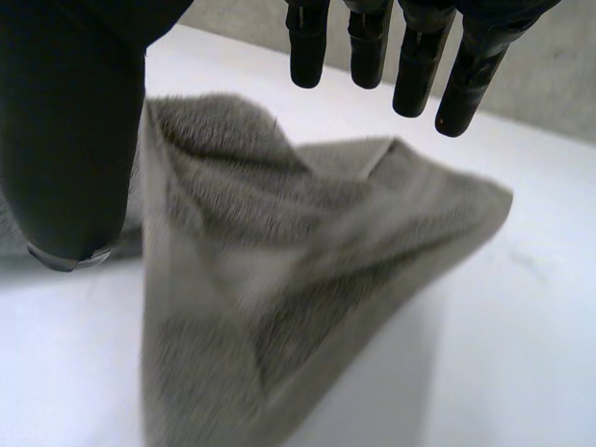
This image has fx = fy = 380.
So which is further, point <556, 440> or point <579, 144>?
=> point <579, 144>
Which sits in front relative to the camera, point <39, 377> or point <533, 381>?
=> point <39, 377>
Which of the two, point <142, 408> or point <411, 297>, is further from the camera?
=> point <411, 297>
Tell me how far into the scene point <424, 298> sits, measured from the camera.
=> 25.7 centimeters
